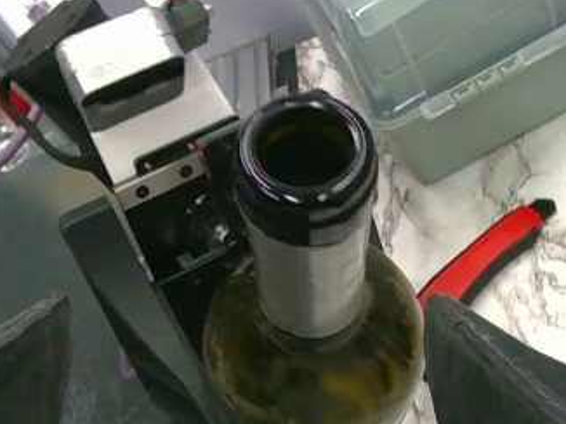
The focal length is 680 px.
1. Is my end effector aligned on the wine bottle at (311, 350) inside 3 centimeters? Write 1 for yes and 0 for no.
0
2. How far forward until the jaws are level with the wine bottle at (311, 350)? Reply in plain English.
The forward offset of the wine bottle at (311, 350) from the gripper's fingertips along the approach axis is 1.4 centimeters.
